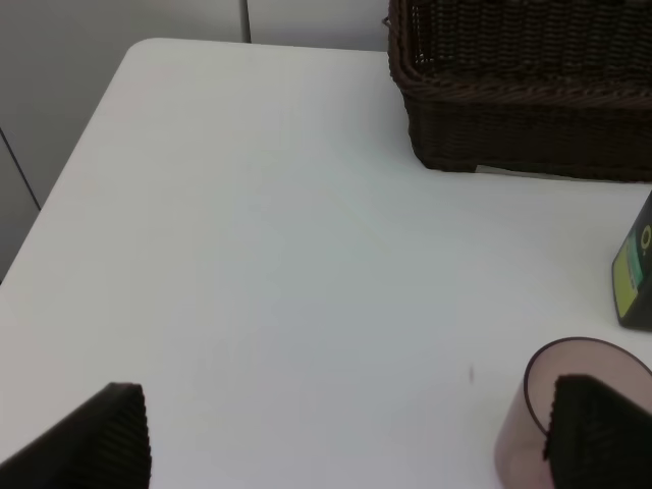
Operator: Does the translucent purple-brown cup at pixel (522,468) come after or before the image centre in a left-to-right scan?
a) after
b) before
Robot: a)
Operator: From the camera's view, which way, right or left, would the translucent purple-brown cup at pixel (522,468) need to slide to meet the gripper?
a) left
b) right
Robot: a)
